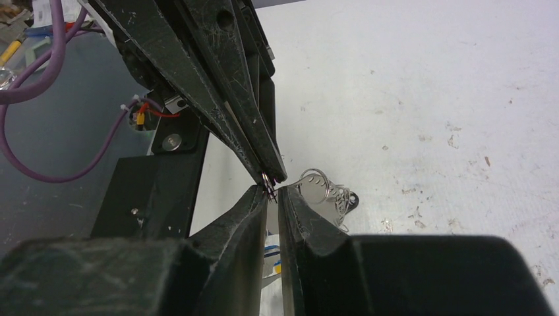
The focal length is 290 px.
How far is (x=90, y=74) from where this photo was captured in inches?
22.37

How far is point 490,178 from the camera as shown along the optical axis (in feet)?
1.009

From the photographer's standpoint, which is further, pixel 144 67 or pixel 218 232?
pixel 144 67

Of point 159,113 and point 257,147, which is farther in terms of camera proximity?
point 159,113

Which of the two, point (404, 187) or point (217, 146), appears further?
point (217, 146)

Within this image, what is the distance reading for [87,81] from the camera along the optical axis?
55.7cm

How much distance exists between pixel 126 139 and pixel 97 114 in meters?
0.101

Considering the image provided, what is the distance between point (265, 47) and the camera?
0.585 feet

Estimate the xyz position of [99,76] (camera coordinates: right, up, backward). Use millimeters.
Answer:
(-351, 159, -558)

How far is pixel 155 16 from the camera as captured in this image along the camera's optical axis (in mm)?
124

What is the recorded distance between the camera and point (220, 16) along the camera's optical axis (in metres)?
0.131

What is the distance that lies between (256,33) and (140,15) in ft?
0.223

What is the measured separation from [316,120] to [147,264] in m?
0.375

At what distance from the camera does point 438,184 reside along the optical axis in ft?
1.035

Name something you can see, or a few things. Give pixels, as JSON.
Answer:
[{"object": "silvery keyring", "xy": [269, 184]}]

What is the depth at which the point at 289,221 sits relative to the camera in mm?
99

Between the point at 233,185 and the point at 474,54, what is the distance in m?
0.388

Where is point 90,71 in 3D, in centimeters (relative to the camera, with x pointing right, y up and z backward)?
(-37.9, 17.5, -57.4)
